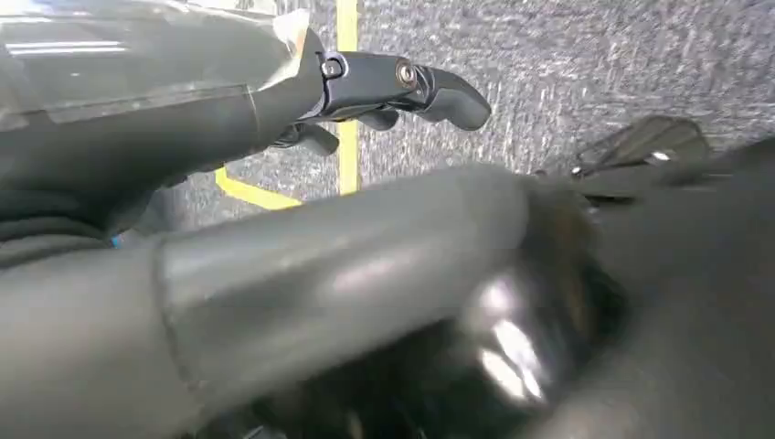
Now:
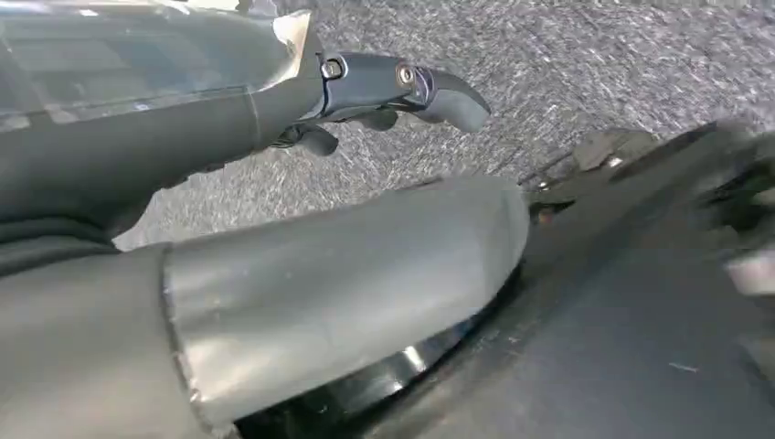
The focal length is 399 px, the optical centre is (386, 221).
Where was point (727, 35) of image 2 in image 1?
out of view
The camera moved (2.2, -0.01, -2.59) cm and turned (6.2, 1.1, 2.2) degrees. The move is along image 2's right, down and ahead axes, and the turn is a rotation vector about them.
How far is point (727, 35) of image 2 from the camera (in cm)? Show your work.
Match in image 1: out of view, so can't triangulate
Depth by eye ~ 30.0 cm
